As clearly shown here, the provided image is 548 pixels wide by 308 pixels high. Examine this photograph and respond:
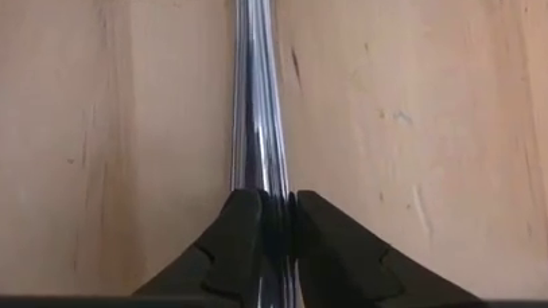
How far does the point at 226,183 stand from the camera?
95 mm

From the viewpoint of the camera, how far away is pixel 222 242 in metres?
0.07

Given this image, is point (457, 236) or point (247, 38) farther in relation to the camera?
point (457, 236)

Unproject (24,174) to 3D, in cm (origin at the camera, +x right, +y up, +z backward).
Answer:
(-4.9, -0.4, -8.2)

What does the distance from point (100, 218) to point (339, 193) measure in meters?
0.06

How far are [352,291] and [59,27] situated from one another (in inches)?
2.89

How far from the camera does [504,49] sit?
127mm

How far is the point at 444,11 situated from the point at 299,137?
0.06 meters

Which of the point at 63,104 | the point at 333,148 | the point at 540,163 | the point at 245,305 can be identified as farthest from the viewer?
the point at 540,163

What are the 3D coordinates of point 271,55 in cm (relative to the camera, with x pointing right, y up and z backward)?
(-0.1, 2.2, -9.8)

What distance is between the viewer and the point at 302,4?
10.4 centimetres

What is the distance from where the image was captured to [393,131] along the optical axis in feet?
0.37

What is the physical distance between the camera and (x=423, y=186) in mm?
117

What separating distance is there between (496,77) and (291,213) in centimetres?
7.2

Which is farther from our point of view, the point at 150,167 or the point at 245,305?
the point at 150,167

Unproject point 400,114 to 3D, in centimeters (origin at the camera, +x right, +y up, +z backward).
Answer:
(3.2, 1.0, -11.4)

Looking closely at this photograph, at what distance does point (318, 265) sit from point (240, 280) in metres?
0.03

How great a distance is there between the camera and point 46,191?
83mm

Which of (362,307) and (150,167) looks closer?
(362,307)

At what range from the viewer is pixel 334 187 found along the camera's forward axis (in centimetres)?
10.7

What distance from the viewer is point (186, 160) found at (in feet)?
0.30

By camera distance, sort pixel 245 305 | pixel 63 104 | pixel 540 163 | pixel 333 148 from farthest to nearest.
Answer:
1. pixel 540 163
2. pixel 333 148
3. pixel 63 104
4. pixel 245 305
